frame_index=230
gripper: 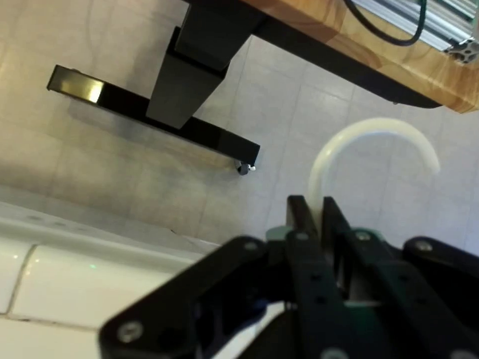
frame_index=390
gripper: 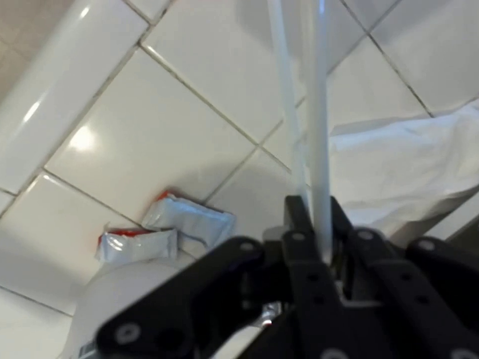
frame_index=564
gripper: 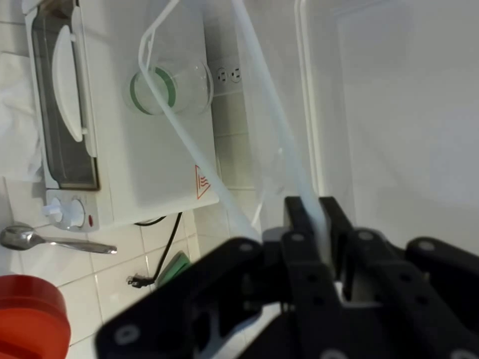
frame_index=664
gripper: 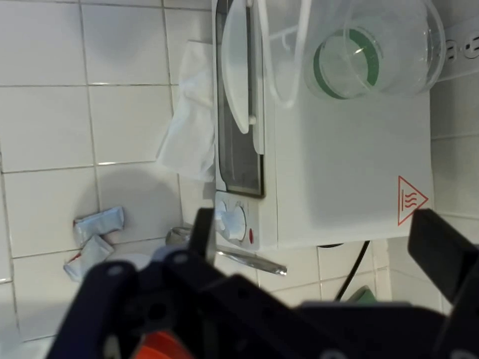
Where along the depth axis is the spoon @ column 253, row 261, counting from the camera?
around 576 millimetres
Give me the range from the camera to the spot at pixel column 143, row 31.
around 523 millimetres
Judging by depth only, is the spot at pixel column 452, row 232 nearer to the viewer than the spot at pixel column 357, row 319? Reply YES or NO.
NO
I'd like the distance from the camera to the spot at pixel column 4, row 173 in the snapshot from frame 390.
around 261 millimetres
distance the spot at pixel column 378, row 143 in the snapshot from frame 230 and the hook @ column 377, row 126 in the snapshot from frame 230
around 1412 millimetres
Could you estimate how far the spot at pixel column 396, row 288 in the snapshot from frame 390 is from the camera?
around 92 millimetres
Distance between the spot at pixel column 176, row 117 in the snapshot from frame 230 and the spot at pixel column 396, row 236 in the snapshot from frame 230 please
around 1037 millimetres
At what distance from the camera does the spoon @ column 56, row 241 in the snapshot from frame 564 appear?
around 637 millimetres
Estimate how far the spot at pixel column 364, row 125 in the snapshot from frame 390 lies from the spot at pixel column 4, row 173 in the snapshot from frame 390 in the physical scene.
around 270 millimetres
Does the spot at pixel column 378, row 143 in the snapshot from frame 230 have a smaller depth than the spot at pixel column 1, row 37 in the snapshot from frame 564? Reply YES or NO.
NO
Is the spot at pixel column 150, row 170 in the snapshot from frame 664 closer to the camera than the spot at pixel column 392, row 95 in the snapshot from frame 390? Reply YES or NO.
NO
